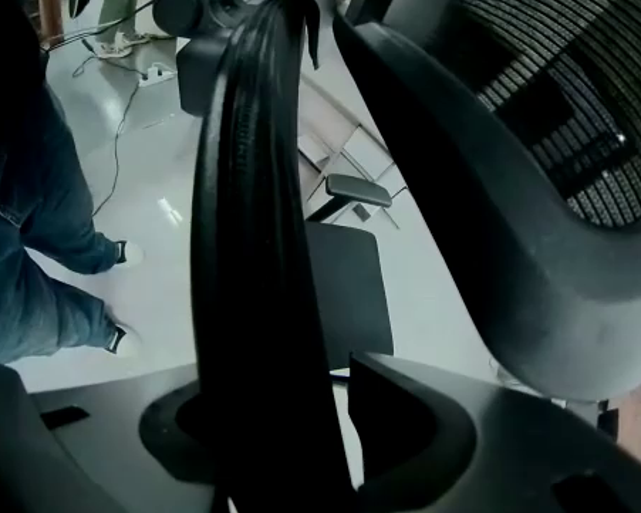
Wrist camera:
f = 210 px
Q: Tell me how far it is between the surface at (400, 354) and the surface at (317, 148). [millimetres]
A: 1401 mm.
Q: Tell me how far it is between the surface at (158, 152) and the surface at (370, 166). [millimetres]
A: 1149 mm.
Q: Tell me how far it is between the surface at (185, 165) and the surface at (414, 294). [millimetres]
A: 1765 mm.
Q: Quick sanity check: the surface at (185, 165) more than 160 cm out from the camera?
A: No.
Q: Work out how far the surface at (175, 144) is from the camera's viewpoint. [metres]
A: 1.000 m.
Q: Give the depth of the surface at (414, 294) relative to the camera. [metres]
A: 1.531 m.
